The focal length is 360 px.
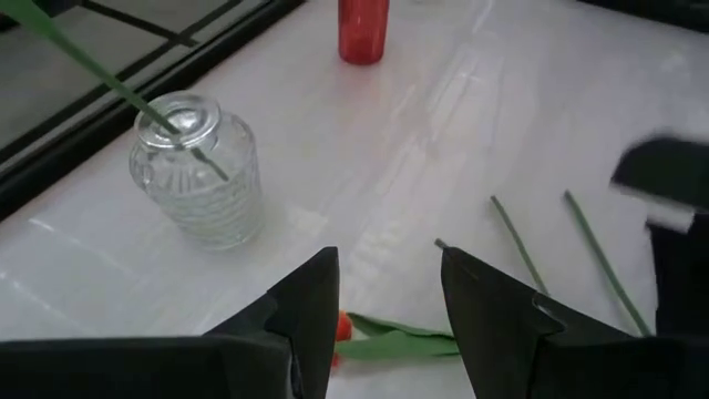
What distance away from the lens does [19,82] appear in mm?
1651

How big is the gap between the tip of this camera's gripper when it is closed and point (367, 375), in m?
0.138

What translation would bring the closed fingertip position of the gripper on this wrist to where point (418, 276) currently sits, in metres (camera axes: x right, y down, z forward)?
(0.033, 0.034, 0.148)

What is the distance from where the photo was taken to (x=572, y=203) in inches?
11.84

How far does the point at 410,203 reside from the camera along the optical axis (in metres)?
0.295

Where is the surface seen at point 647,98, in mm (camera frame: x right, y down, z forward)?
(319, -115, 390)

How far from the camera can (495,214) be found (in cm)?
29.3

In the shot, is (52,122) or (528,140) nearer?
(528,140)

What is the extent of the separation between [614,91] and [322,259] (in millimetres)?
443

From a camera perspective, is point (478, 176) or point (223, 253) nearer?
point (223, 253)

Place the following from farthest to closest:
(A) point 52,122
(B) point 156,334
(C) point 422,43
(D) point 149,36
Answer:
1. (D) point 149,36
2. (A) point 52,122
3. (C) point 422,43
4. (B) point 156,334

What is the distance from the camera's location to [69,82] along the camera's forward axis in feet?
5.470

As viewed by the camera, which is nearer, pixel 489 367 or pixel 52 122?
pixel 489 367

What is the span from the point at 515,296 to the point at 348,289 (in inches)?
7.35

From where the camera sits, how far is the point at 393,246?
27.1 centimetres

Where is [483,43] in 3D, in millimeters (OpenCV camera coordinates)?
(155, -197, 440)

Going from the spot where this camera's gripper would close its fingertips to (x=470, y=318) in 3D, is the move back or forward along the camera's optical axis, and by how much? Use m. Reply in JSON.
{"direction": "back", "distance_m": 0.025}

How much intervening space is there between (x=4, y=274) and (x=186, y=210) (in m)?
0.151

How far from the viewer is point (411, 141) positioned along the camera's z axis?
0.337m

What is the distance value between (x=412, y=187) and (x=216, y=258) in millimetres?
164

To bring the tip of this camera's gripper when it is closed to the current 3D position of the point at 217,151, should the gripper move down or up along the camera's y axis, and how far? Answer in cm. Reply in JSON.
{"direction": "up", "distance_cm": 4.9}

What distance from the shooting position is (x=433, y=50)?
42.7 centimetres

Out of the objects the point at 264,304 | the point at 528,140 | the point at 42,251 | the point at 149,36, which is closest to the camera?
the point at 264,304

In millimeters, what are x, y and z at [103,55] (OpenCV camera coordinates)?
(-1288, -743, 1793)

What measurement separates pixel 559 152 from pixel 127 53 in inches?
84.14

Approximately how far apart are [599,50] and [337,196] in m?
0.396

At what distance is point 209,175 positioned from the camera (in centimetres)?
20.3
